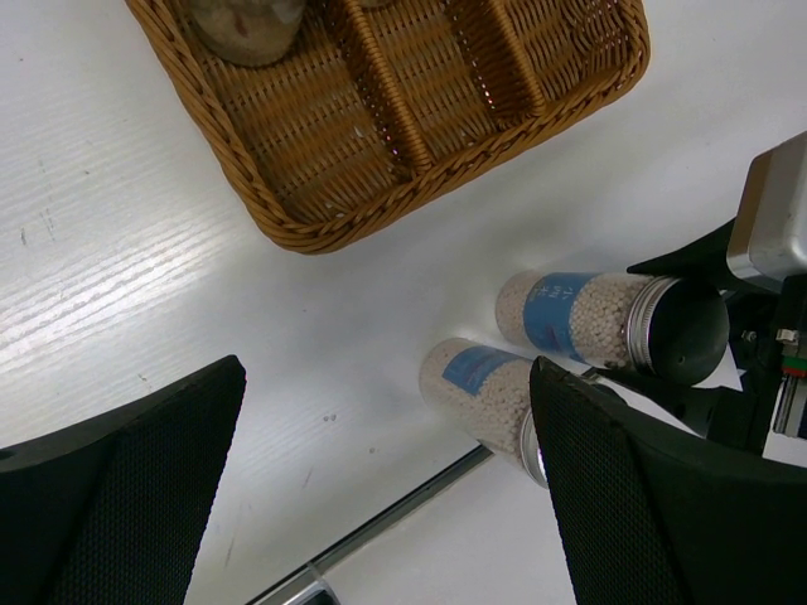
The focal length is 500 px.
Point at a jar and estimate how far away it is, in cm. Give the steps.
Location: (250, 32)
Edge pixels: (198, 33), (295, 33)
Size in pixels = 295 - 198 = 97 px
True size ≈ 5.4 cm
Distance = focal length × true size / size in pixels = 500 × 5.4 / 97 = 27.8 cm
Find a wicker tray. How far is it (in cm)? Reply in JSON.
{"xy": [396, 101], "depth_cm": 27.9}
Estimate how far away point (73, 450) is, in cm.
7.8
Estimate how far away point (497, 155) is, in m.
0.303
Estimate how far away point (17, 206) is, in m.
0.274
